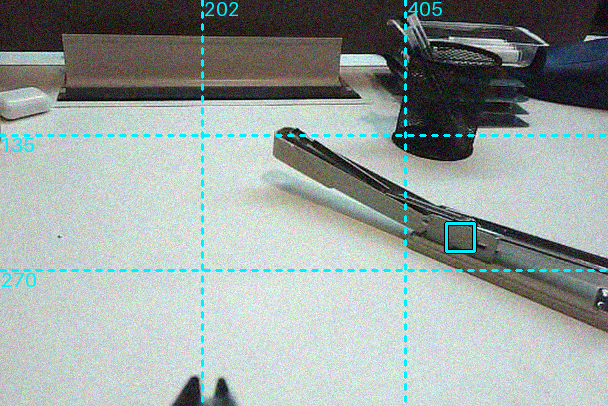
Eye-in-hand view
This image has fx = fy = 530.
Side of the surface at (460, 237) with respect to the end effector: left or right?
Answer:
right
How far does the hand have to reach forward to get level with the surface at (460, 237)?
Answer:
approx. 0.253 metres
